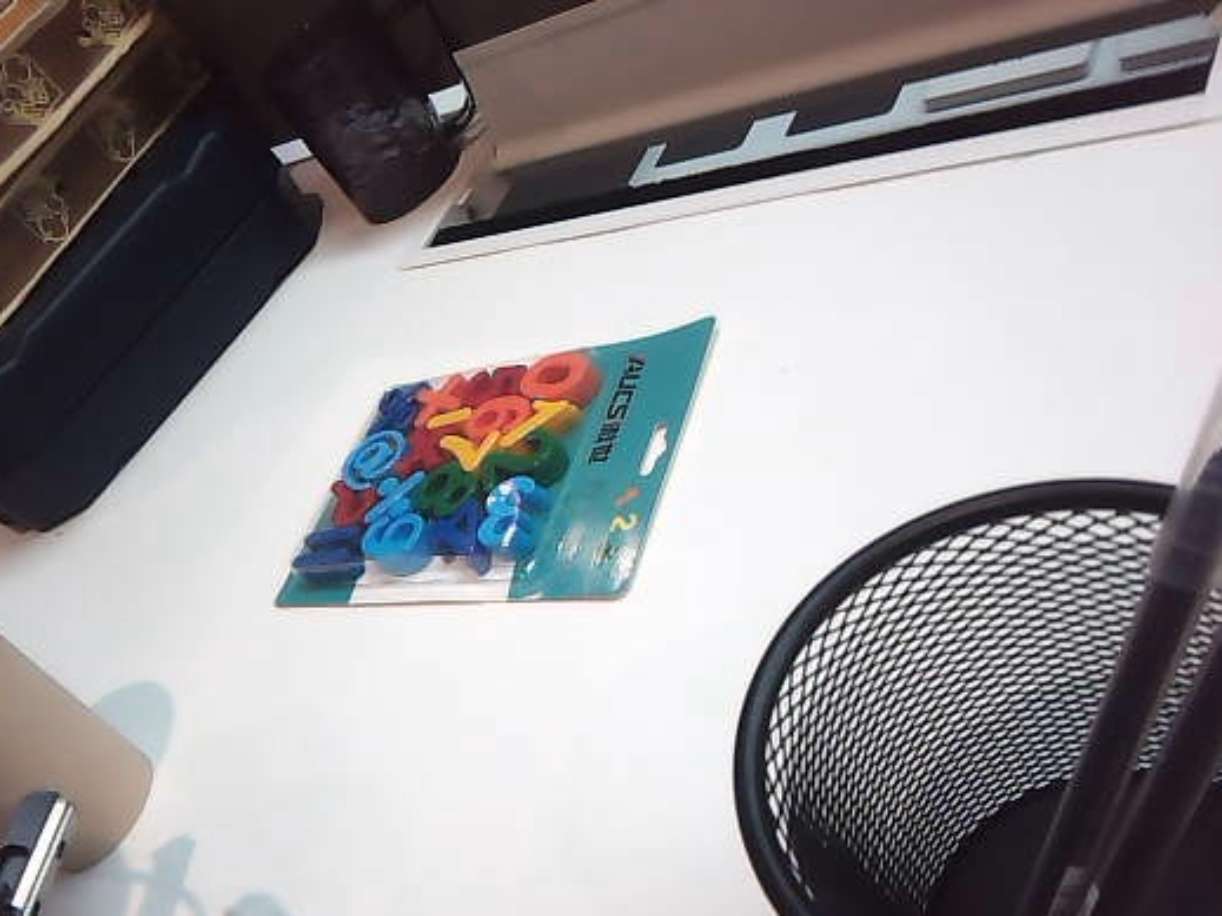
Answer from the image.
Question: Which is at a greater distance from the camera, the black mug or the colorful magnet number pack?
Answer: the black mug

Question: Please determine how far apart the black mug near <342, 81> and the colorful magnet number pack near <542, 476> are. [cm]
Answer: ~32.6 cm

